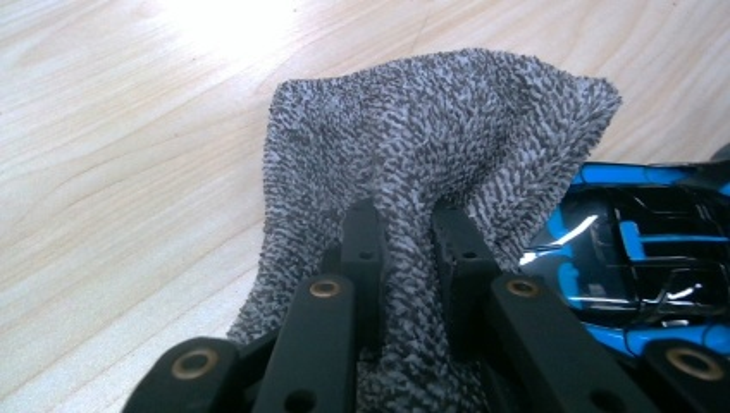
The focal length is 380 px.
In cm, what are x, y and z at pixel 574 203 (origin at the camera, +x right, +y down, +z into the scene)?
(5.6, -0.1, 10.0)

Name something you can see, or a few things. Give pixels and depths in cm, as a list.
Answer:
- grey knitted cloth [431, 129]: 9.4 cm

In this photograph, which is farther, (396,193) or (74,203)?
(74,203)

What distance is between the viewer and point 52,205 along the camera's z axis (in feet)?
0.432

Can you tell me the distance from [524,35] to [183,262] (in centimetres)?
18.3

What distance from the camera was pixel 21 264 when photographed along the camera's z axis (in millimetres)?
123

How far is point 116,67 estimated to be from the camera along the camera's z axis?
0.514 ft

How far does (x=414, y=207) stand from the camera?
8.7 cm

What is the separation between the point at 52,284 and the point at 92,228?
0.069ft

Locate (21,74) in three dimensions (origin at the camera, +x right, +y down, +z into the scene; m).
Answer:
(-0.140, -0.054, 0.151)

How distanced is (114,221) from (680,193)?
0.188 metres

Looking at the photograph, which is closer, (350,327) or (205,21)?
(350,327)

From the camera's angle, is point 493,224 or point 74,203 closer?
point 493,224

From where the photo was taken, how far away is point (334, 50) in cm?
17.0

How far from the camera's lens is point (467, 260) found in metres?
0.072

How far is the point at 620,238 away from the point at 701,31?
0.540 ft

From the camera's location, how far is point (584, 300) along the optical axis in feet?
0.350

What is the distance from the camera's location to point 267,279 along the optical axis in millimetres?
98
